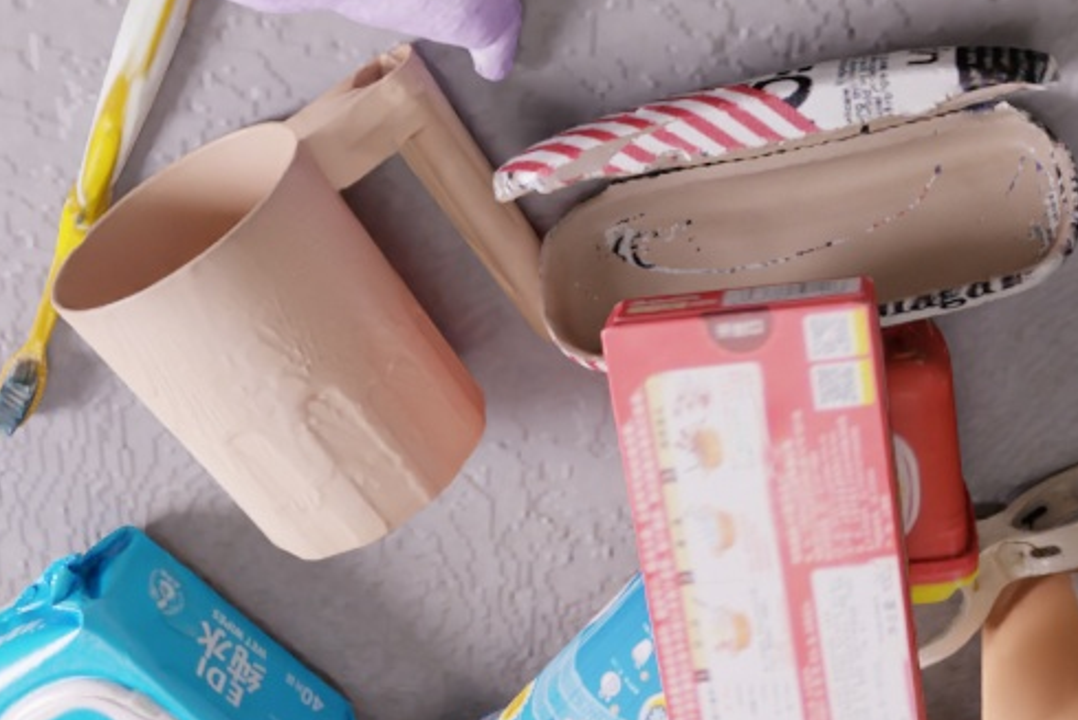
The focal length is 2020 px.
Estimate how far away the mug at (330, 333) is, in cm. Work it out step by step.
Opposite edges: (125, 386), (480, 148)
Actual size ≈ 12.7 cm
Apparent size = √((480 − 125)² + (386 − 148)²) = 427 px
Distance from the camera = focal length × actual size ÷ apparent size = 2020 × 12.7 ÷ 427 = 60.1 cm
